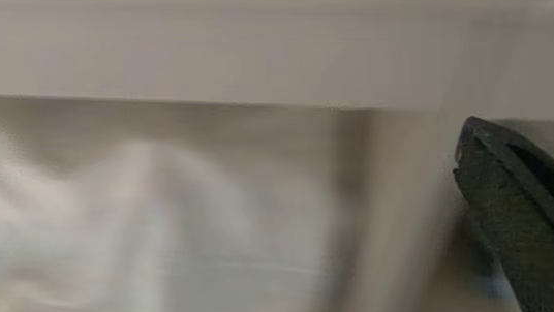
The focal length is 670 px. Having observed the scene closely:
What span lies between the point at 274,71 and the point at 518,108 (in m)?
0.17

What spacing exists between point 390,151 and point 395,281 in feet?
0.53

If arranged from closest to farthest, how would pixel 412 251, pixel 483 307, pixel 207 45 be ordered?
1. pixel 207 45
2. pixel 412 251
3. pixel 483 307

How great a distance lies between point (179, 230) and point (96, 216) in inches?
3.69

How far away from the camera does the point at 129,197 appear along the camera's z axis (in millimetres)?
712

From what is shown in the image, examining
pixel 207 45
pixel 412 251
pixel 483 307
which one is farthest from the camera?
pixel 483 307

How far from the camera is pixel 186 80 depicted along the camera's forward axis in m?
0.47

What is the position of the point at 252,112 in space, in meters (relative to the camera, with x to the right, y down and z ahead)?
(-0.029, -0.049, 0.743)

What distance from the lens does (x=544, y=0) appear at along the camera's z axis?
1.429 ft

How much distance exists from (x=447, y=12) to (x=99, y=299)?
0.52m

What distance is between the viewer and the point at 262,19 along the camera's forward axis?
1.422 feet

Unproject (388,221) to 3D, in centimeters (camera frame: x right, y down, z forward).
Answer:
(9.5, 5.8, 61.9)

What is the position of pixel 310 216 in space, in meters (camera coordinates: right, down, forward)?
(0.034, 0.067, 0.768)

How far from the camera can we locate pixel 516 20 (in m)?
0.44

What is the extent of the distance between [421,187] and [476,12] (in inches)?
7.26

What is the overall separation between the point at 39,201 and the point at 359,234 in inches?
13.66

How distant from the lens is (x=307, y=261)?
31.00 inches

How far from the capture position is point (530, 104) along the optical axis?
19.86 inches

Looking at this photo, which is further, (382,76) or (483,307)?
(483,307)

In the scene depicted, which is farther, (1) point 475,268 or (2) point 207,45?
(1) point 475,268

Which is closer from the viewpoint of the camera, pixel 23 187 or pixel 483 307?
pixel 23 187

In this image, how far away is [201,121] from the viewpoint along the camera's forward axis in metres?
0.72

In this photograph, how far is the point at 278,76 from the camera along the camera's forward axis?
0.47 m
